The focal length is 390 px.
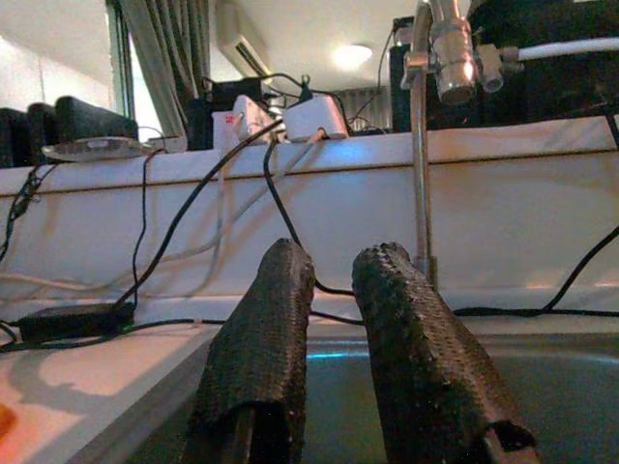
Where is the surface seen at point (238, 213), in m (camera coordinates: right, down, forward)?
(-0.091, -0.019, 0.495)

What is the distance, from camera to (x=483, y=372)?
0.06m

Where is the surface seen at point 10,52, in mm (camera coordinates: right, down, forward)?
(-718, -423, 927)

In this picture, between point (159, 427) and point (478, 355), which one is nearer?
point (478, 355)

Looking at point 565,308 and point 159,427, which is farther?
point 565,308

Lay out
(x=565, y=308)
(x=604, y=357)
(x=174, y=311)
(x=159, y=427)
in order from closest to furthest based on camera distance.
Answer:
(x=159, y=427)
(x=604, y=357)
(x=565, y=308)
(x=174, y=311)

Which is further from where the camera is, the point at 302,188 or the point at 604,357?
the point at 302,188

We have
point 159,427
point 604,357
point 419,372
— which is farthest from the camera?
point 604,357

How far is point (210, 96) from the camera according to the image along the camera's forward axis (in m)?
0.58

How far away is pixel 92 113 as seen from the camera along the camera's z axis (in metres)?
0.64

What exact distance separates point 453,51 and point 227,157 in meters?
0.30

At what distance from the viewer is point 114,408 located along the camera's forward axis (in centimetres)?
33.0

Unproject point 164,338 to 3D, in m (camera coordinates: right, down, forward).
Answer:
(-0.182, 0.140, 0.487)

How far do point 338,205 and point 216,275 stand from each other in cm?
19.5

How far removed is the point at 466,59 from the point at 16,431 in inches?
16.86

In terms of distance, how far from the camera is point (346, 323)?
489 millimetres

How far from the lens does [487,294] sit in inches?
18.86

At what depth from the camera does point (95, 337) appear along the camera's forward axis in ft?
1.66

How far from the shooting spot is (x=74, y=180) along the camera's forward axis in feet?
1.76

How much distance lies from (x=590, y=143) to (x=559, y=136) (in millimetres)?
35

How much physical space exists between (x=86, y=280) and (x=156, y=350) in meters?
0.19

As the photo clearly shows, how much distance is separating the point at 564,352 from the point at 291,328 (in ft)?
1.39

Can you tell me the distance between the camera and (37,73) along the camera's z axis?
0.99 m
